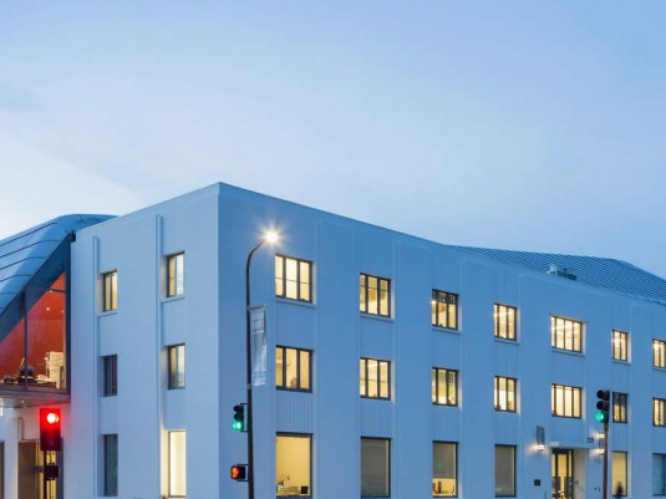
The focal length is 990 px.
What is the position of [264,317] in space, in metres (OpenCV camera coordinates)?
(-2.15, 2.16, 31.12)

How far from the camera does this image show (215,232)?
3348 cm

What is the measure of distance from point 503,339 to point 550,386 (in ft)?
15.3

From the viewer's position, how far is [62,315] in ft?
129

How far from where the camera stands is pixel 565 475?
4917 centimetres

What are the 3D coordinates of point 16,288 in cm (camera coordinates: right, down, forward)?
(-1203, 148, 3772)

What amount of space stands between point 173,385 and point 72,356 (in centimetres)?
650

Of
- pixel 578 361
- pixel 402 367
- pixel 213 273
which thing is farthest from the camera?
pixel 578 361

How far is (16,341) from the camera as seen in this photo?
3736 centimetres

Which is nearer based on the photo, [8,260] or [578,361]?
[8,260]

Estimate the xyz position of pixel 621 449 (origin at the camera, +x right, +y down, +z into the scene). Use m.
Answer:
(15.34, 10.65, 52.21)

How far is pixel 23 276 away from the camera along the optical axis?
1501 inches

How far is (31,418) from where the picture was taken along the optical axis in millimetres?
40528

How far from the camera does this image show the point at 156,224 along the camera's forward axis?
3581 centimetres

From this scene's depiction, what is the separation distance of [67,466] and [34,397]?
2.98 m

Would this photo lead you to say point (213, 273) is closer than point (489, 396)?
Yes

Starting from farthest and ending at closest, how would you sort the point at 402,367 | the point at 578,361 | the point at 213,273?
1. the point at 578,361
2. the point at 402,367
3. the point at 213,273

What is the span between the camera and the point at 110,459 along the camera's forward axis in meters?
36.8

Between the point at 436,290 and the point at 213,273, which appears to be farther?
the point at 436,290

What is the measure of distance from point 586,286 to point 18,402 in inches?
1141

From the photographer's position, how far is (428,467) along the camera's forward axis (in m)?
39.8

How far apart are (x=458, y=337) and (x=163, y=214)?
14107 millimetres

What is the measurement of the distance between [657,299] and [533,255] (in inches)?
394
